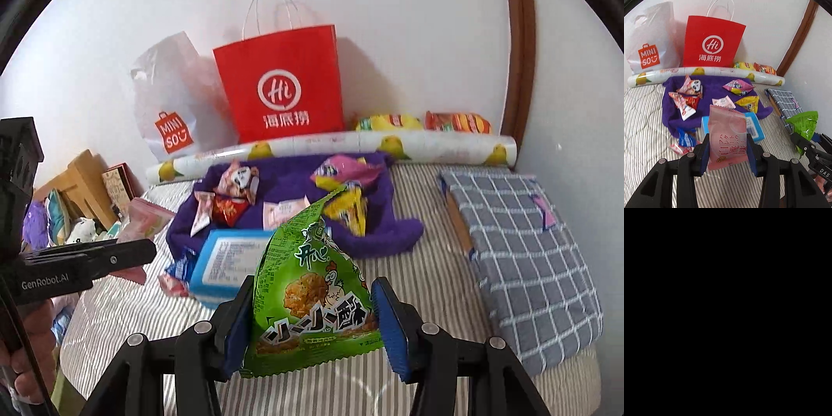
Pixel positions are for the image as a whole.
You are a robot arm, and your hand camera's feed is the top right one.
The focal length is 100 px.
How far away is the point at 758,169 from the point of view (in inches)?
2.43

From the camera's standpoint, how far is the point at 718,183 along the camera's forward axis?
181 mm

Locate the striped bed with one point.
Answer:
[642, 136]

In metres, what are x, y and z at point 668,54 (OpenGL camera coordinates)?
(-0.225, 0.196, -0.290)

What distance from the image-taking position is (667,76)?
0.32 meters

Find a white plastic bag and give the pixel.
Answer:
(650, 43)

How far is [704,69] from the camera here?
370 mm

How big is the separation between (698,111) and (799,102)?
0.69 metres

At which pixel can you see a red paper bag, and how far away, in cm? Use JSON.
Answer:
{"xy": [712, 43], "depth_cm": 33.3}

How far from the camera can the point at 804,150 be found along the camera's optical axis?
0.11 meters

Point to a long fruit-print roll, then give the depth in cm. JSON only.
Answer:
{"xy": [706, 73], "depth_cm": 37.9}

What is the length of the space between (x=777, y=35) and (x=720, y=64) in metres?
0.45

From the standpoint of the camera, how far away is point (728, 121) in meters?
0.11

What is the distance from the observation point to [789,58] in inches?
23.29

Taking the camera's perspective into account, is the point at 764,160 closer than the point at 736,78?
Yes

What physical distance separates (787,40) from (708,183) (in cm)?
87.3

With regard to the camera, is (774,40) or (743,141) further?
(774,40)

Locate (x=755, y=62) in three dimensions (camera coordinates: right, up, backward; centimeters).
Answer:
(18.5, 28.2, -61.5)

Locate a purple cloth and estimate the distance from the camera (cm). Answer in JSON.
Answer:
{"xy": [710, 86], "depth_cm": 39.7}

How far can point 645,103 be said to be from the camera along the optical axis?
261 millimetres

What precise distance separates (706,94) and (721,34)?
0.798ft

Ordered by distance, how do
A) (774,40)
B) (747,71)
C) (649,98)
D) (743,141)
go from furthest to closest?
(774,40) > (747,71) > (649,98) > (743,141)

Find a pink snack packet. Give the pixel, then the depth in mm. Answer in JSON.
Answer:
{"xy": [727, 137], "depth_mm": 103}
